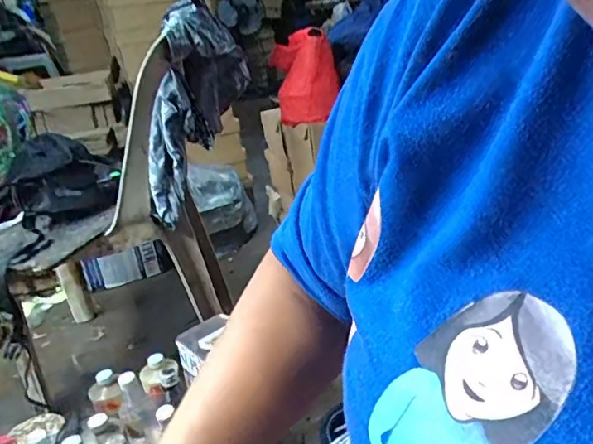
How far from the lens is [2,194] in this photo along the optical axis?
1033mm

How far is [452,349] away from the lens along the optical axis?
0.528 ft

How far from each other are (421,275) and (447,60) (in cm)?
8.0

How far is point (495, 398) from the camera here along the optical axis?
0.15m

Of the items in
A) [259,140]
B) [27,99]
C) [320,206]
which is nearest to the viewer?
[320,206]

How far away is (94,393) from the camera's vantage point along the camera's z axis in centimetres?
94.2

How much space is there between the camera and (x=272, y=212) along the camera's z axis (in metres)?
1.61

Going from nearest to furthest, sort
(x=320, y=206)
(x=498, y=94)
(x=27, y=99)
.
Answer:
(x=498, y=94) → (x=320, y=206) → (x=27, y=99)

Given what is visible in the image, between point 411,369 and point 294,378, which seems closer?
point 411,369

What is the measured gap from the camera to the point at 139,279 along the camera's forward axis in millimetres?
1597

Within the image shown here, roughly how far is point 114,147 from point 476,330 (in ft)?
5.92

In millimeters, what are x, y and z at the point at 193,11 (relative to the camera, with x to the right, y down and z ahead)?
(-186, -381, 925)

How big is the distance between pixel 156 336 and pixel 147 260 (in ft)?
1.13

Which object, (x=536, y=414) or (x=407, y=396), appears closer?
(x=536, y=414)

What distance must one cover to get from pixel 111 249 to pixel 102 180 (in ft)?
0.47

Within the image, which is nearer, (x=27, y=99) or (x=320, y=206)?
(x=320, y=206)

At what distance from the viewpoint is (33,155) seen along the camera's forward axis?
1.04 m

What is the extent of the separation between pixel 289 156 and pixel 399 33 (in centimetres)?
100.7

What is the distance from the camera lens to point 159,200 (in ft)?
3.39

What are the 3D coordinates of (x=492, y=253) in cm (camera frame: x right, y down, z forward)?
(6.5, 1.1, 17.0)

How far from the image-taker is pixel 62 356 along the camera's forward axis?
1.31 metres

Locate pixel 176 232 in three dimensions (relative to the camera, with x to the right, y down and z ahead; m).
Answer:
(-0.250, 0.022, 1.068)

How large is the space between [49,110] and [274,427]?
5.586ft
